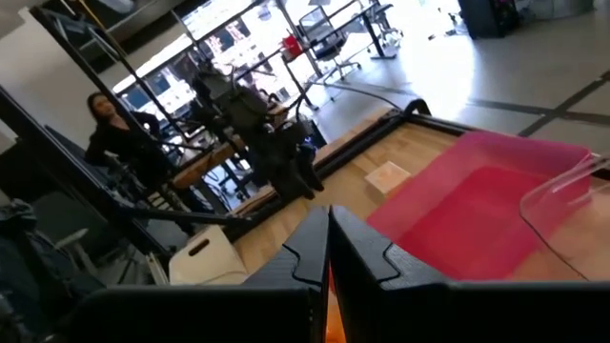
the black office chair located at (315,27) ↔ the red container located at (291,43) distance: 415 mm
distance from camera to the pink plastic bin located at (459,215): 483 mm
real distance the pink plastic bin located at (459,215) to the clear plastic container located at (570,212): 135 mm
